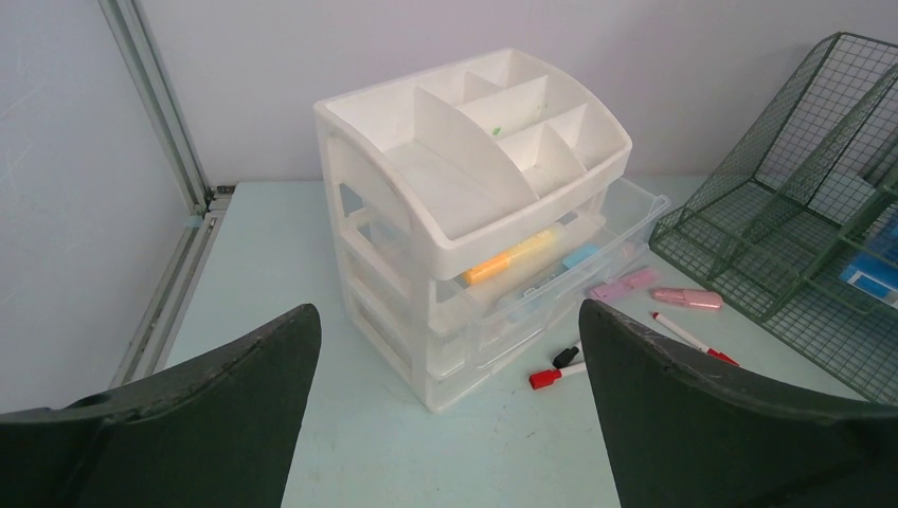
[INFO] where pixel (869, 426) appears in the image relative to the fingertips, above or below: below
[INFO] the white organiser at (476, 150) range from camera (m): 0.38
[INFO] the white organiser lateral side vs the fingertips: right
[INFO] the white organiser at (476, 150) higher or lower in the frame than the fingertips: higher
